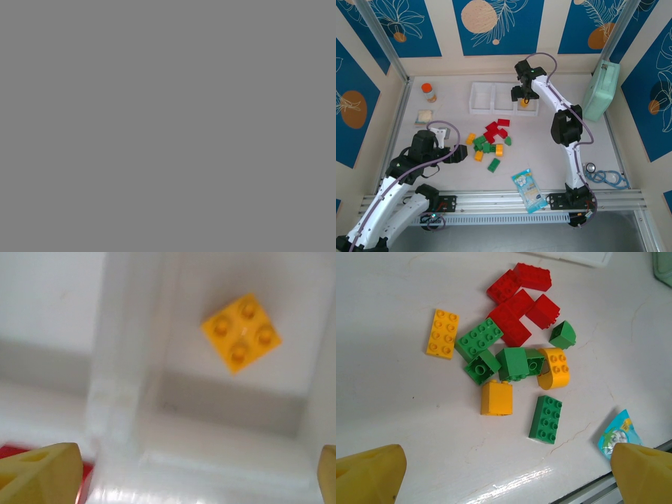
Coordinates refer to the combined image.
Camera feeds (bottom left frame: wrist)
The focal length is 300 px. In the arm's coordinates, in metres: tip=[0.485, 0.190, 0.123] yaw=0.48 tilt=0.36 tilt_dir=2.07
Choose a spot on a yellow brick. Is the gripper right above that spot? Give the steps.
Yellow brick: at (242, 331)
Spot straight below the gripper: (201, 386)
Error right in the picture: about 0.022 m
Error up in the picture: about 0.037 m
Picture right, in the arm's axes = (cos(yaw), sin(yaw)) = (cos(0.48), sin(0.48)) = (0.887, 0.462)
Picture up, in the arm's axes = (-sin(yaw), cos(yaw)) = (-0.462, 0.887)
Move = error right * picture right + error up * picture up = 0.022 * (0.887, 0.462) + 0.037 * (-0.462, 0.887) = (0.002, 0.043) m
Target = tip + move = (0.485, 0.190) + (0.002, 0.043) = (0.487, 0.233) m
Distance to move = sqrt(0.002^2 + 0.043^2) = 0.043 m
Lined up (within 0.02 m)? 0.043 >= 0.02, so no
